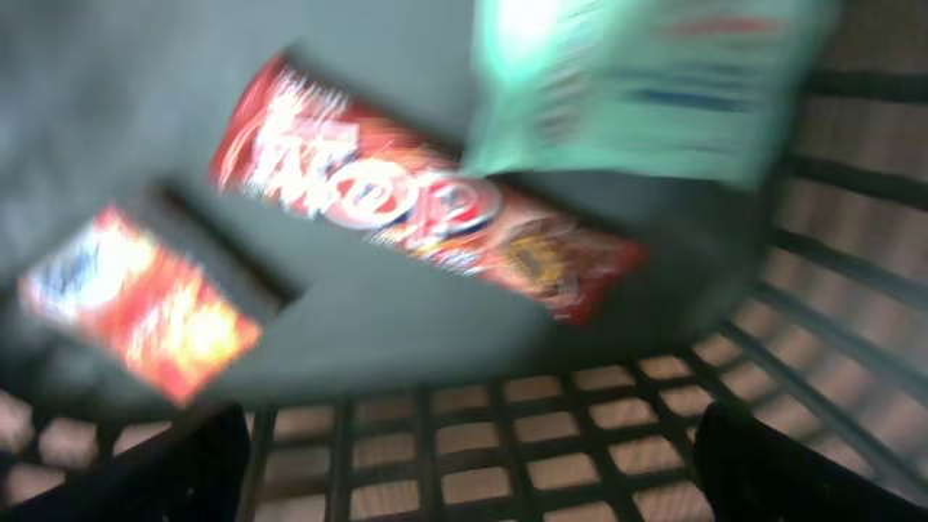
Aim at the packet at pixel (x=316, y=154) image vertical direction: up
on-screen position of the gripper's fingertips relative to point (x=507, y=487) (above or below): above
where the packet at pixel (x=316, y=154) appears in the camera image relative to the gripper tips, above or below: above
